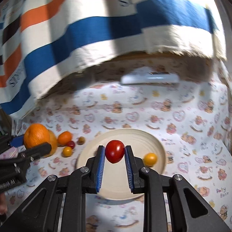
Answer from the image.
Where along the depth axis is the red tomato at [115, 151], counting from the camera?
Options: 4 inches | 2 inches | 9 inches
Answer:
4 inches
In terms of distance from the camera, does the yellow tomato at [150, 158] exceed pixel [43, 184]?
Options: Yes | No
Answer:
Yes
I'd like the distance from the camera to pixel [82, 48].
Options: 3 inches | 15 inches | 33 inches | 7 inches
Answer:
7 inches
